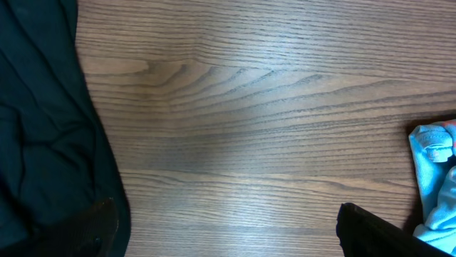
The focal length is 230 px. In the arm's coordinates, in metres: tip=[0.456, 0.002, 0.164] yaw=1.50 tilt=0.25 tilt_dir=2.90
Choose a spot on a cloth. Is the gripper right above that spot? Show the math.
Cloth: at (432, 138)
Where the gripper would land: (221, 127)
Offset right in the picture ~ 0.223 m
Offset up in the picture ~ -0.005 m
Picture right, in the arm's axes = (cos(yaw), sin(yaw)) = (cos(1.50), sin(1.50)) = (0.071, 0.997)
Picture up, in the arm's axes = (-sin(yaw), cos(yaw)) = (-0.997, 0.071)
Move = offset right * picture right + offset up * picture up = 0.223 * (0.071, 0.997) + (-0.005) * (-0.997, 0.071) = (0.021, 0.222) m
New position = tip + move = (0.456, 0.002) + (0.021, 0.222) = (0.477, 0.224) m
Length of the move = sqrt(0.021**2 + 0.222**2) = 0.223 m
Lined up (within 0.02 m)? 0.223 >= 0.02, so no
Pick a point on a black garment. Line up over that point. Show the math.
Black garment: at (59, 172)
Where the gripper would land: (221, 127)
Offset right in the picture ~ -0.180 m
Offset up in the picture ~ -0.048 m
Picture right, in the arm's axes = (cos(yaw), sin(yaw)) = (cos(1.50), sin(1.50)) = (0.071, 0.997)
Picture up, in the arm's axes = (-sin(yaw), cos(yaw)) = (-0.997, 0.071)
Move = offset right * picture right + offset up * picture up = -0.180 * (0.071, 0.997) + (-0.048) * (-0.997, 0.071) = (0.035, -0.183) m
New position = tip + move = (0.456, 0.002) + (0.035, -0.183) = (0.491, -0.181) m
Length of the move = sqrt(0.035**2 + (-0.183)**2) = 0.186 m
Lined up to begin with (within 0.02 m)? 0.186 >= 0.02, so no
